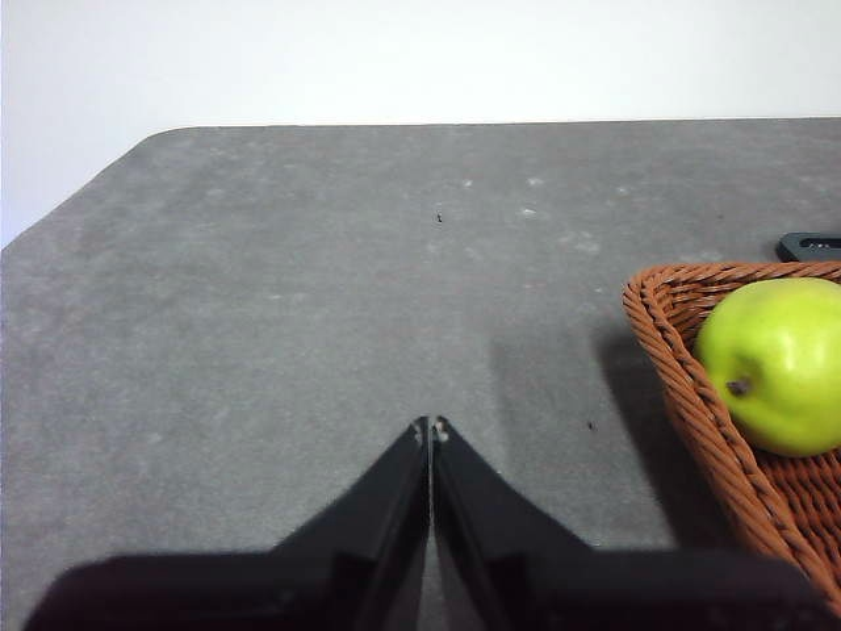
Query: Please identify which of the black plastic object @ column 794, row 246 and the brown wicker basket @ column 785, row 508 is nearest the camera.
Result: the brown wicker basket
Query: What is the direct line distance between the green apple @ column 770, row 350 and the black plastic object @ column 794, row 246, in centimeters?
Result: about 26.4 centimetres
